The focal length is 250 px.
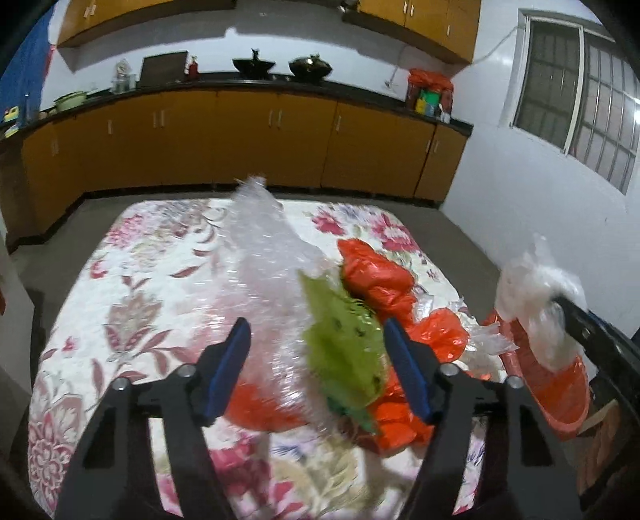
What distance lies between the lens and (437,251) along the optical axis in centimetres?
144.7

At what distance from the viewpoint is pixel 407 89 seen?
1755mm

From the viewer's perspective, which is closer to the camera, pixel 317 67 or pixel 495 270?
pixel 317 67

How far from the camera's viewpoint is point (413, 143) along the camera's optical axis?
1.579 meters

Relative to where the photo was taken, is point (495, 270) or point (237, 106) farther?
point (495, 270)

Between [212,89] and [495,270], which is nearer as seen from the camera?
[212,89]

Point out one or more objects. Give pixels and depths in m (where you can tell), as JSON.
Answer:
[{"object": "floral-clothed table", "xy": [132, 279], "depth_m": 0.241}, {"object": "clear bubble-wrap sheet", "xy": [264, 255]}, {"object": "green wrapper", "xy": [344, 352], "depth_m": 0.127}]

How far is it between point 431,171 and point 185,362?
206.0 cm

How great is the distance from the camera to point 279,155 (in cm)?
147.9

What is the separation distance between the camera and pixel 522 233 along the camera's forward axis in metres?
1.222

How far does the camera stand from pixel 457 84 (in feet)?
5.083

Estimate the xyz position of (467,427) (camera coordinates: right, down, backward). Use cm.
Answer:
(4.0, 4.4, -4.5)

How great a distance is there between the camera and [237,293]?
5.95 inches

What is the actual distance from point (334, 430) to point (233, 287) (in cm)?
13.9

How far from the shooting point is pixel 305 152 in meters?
1.501

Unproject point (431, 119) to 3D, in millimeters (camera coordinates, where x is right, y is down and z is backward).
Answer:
(841, -1063, -1471)

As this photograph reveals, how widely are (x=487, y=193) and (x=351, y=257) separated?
1.842m

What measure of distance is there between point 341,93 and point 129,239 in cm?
149.3
